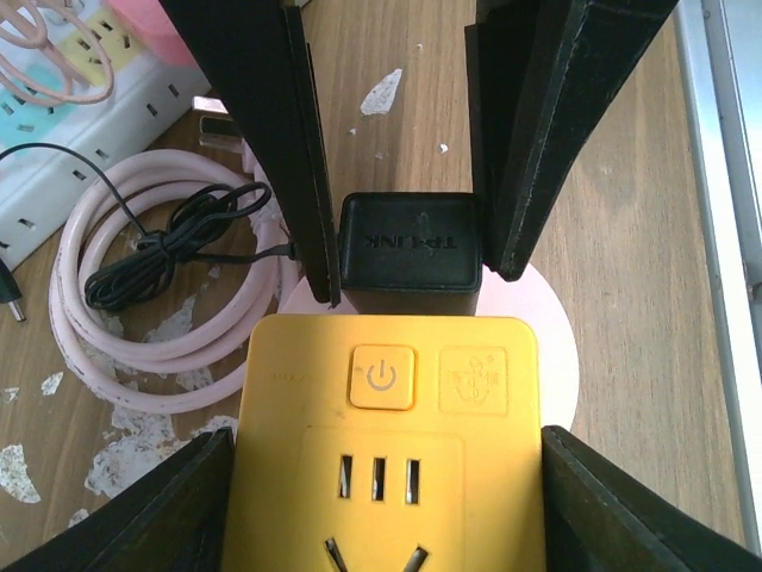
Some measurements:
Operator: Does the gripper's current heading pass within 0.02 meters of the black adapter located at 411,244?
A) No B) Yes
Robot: A
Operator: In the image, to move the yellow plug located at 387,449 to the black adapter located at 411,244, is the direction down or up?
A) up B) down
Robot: A
